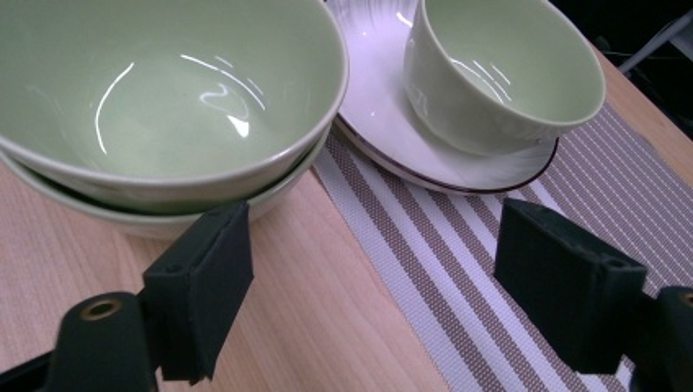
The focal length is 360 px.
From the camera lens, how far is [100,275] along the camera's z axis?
15.4 centimetres

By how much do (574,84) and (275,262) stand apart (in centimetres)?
21.3

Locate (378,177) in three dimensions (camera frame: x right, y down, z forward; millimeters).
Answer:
(20, -11, 219)

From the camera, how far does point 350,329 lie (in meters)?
0.174

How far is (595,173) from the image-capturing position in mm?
283

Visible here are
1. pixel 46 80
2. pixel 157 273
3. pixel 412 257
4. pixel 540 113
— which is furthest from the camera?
pixel 540 113

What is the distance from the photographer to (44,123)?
13.4 centimetres

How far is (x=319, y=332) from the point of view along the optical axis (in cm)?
16.9

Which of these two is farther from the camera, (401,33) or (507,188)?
(401,33)

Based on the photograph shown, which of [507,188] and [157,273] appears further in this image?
[507,188]

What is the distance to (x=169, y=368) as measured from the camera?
2.57 inches

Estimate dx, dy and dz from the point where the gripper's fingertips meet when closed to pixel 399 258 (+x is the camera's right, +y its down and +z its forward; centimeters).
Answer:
(2.1, 2.9, 8.6)

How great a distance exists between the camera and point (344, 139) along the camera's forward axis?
0.225m

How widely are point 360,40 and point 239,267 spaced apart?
0.222 meters

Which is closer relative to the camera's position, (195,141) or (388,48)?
(195,141)

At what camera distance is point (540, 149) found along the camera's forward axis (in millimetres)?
238

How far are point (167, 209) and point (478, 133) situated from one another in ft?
0.515

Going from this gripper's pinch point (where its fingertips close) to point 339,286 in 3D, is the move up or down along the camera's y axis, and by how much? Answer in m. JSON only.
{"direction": "down", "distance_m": 0.040}

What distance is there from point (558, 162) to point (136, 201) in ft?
0.936

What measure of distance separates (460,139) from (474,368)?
12.4cm

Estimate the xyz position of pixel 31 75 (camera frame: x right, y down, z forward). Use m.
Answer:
(-0.118, -0.045, 0.132)

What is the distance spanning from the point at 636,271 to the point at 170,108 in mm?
181

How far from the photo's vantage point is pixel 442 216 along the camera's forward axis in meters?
0.220

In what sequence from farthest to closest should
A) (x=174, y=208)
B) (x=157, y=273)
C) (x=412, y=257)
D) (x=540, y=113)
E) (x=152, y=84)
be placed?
(x=540, y=113), (x=412, y=257), (x=152, y=84), (x=174, y=208), (x=157, y=273)

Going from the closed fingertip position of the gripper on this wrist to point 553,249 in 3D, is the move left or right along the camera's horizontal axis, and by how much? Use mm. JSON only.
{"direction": "right", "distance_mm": 35}

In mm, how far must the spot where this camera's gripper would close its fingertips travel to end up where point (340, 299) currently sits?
81

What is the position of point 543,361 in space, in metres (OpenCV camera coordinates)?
(0.109, 0.092, 0.195)
